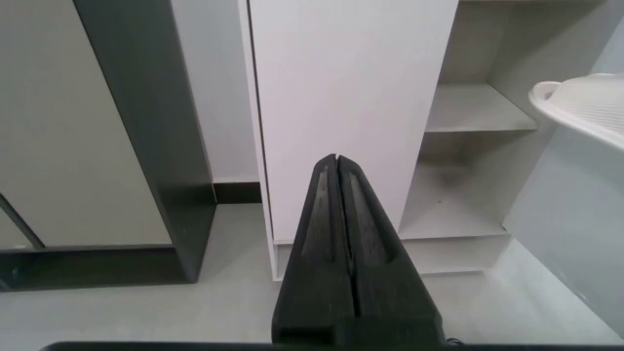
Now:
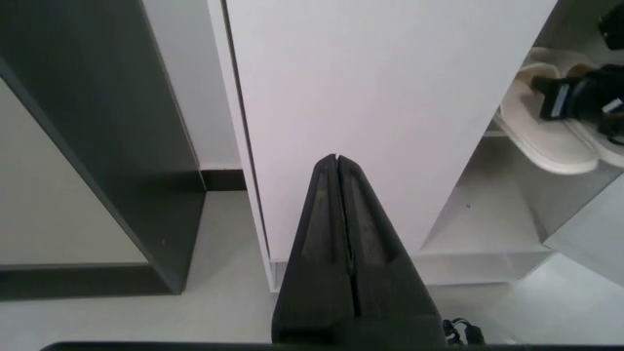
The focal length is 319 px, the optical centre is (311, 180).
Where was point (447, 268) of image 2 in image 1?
[427, 258]
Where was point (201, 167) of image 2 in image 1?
[214, 180]
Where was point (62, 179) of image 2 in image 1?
[121, 159]
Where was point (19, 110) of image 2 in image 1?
[107, 101]
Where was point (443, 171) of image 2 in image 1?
[404, 151]
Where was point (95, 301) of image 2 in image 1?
[119, 292]
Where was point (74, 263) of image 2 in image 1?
[110, 246]
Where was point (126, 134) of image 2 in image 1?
[164, 135]
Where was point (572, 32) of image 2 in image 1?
[501, 62]
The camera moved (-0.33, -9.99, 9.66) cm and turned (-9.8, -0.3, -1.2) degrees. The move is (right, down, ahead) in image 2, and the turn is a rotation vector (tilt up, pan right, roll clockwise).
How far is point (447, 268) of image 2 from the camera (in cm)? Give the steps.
Match in image 1: (427, 258)
Lens distortion: small
Without the rotation = (427, 258) rotated by (9.8, 0.3, 1.2) degrees = (425, 204)
Parallax in y = 204 - 268 = -64 px
Pixels from centre = 204 - 180 = 24 px
Depth = (focal length * move down - pixels from centre * move ahead) / parallax = (319 * (-9.99) - 24 * 9.66) / (-64) = (-3186.81 - 231.84) / (-64) = -3418.65 / (-64) = 53.4 cm
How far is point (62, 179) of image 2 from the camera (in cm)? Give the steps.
Match in image 1: (121, 159)
Lens distortion: small
Without the rotation = (121, 159) rotated by (9.8, 0.3, 1.2) degrees = (119, 99)
Parallax in y = 99 - 179 = -80 px
Pixels from centre = 99 - 180 = -81 px
Depth = (focal length * move down - pixels from centre * move ahead) / parallax = (319 * (-9.99) - (-81) * 9.66) / (-80) = (-3186.81 - (-782.46)) / (-80) = -2404.35 / (-80) = 30.1 cm
